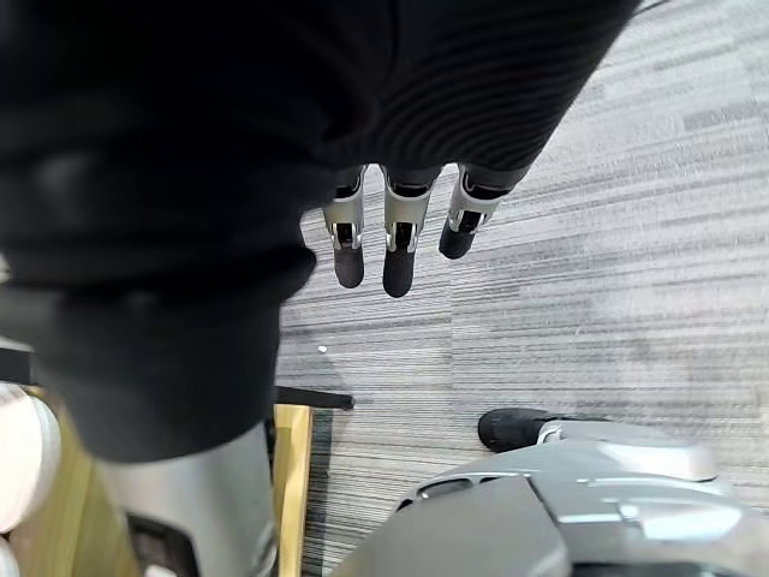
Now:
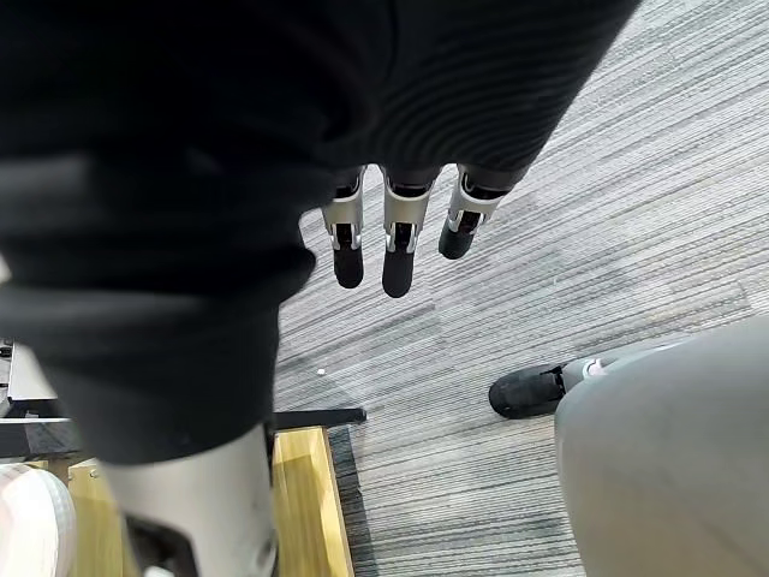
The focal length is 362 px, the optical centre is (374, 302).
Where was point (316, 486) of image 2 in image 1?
[289, 458]
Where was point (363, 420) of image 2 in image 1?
[350, 408]
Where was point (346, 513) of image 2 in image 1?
[310, 490]
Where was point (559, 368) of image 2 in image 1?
[552, 420]
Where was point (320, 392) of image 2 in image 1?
[316, 368]
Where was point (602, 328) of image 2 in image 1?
[609, 393]
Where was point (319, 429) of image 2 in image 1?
[306, 408]
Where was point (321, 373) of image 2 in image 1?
[322, 350]
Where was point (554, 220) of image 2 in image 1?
[595, 271]
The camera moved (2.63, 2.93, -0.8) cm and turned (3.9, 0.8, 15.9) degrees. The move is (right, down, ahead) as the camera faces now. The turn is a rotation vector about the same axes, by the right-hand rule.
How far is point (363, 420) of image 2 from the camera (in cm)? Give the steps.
In image 1: (350, 408)
Lens distortion: small
With the camera's turn undone = (350, 408) rotated by (-3.9, -0.8, -15.9) degrees = (378, 438)
Parallax in y = 438 - 420 = 18 px
Pixels from centre = 438 - 302 = 136 px
Depth = (focal length * move down - pixels from centre * move ahead) / parallax = (362 * 2.93 - 136 * (-0.8)) / 18 = (1060.66 - (-108.8)) / 18 = 1169.46 / 18 = 65.0 cm
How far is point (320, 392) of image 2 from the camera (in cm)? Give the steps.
In image 1: (316, 368)
Lens distortion: small
With the camera's turn undone = (316, 368) rotated by (-3.9, -0.8, -15.9) degrees = (334, 408)
Parallax in y = 408 - 392 = 16 px
Pixels from centre = 408 - 302 = 106 px
Depth = (focal length * move down - pixels from centre * move ahead) / parallax = (362 * 2.93 - 106 * (-0.8)) / 16 = (1060.66 - (-84.8)) / 16 = 1145.46 / 16 = 71.6 cm
